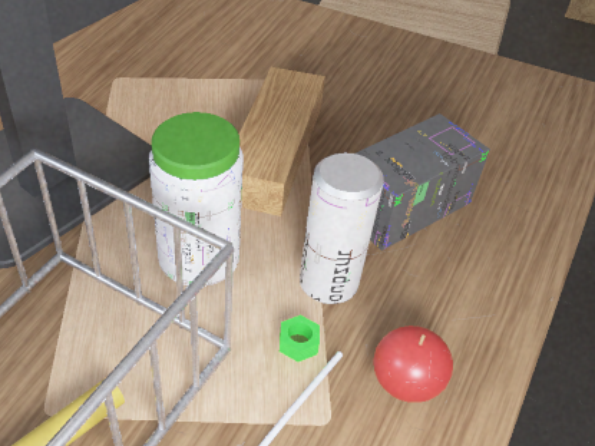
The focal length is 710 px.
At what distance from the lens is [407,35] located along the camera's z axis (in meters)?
0.958

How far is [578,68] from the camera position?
100.29 inches

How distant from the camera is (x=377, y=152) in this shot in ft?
2.224

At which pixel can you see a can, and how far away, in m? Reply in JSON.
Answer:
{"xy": [339, 225], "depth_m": 0.562}

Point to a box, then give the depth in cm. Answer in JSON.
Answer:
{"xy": [423, 177], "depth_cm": 65.9}

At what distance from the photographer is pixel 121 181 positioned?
2.332 ft

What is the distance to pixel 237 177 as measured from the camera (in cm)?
56.6

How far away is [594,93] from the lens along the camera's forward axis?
89.2cm

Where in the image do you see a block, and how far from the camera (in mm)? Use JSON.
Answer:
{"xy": [277, 136], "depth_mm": 726}

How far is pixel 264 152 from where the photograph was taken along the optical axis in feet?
2.320
